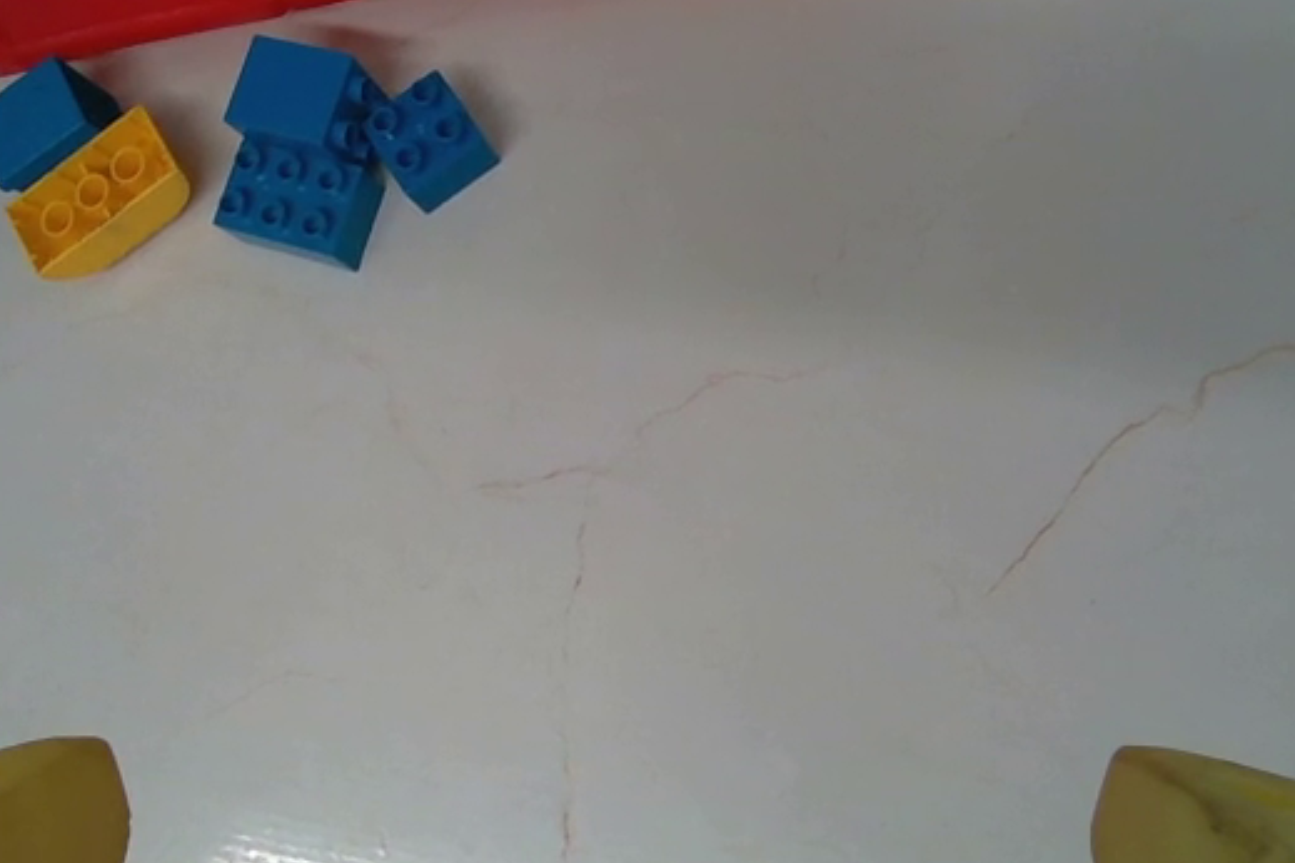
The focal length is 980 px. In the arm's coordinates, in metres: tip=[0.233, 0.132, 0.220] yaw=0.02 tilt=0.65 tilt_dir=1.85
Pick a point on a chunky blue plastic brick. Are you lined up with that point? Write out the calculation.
Chunky blue plastic brick: pixel (48, 110)
Going straight down, the gripper lands at: (739, 664)
Error right in the picture ≈ -0.232 m
Error up in the picture ≈ 0.185 m
Picture right, in the arm's axes = (cos(yaw), sin(yaw)) = (cos(0.02), sin(0.02)) = (1.000, 0.020)
Picture up, in the arm's axes = (-sin(yaw), cos(yaw)) = (-0.020, 1.000)
Move = error right × picture right + error up × picture up = -0.232 × (1.000, 0.020) + 0.185 × (-0.020, 1.000) = (-0.236, 0.180) m
Goal = tip + move = (0.233, 0.132) + (-0.236, 0.180) = (-0.003, 0.312) m
Distance to move = √((-0.236)² + 0.180²) = 0.297 m
Lined up (within 0.02 m)? 0.297 ≥ 0.02, so no
